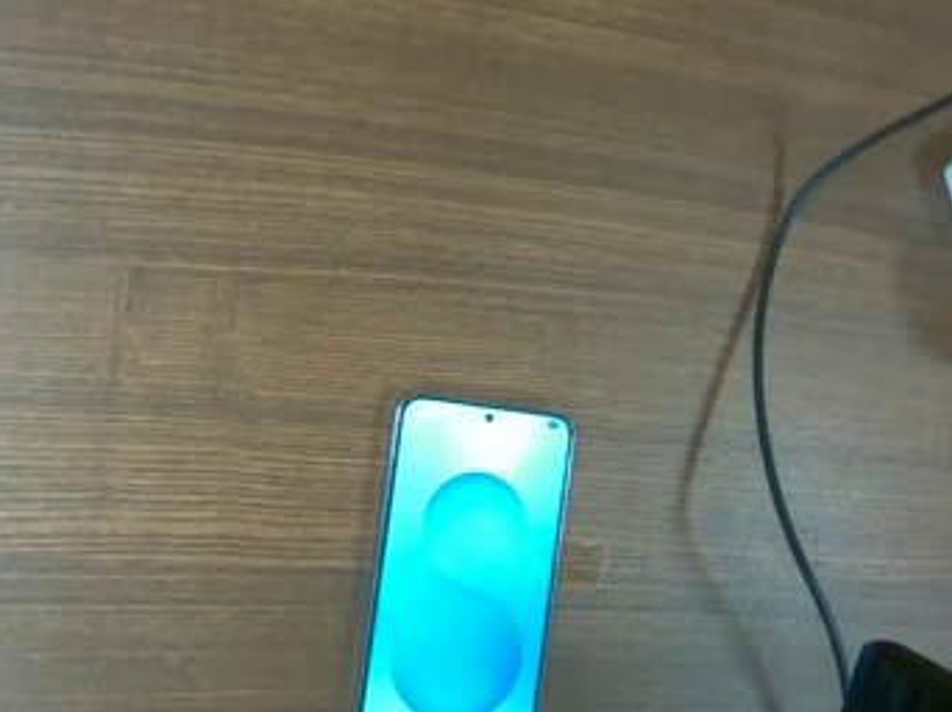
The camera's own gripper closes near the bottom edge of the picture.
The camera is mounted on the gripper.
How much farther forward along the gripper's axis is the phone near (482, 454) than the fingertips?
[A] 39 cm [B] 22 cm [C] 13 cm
B
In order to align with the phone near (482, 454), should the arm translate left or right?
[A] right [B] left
A
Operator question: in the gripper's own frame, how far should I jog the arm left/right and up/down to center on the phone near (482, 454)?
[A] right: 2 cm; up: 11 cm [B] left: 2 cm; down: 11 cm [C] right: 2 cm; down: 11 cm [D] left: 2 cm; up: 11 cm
C
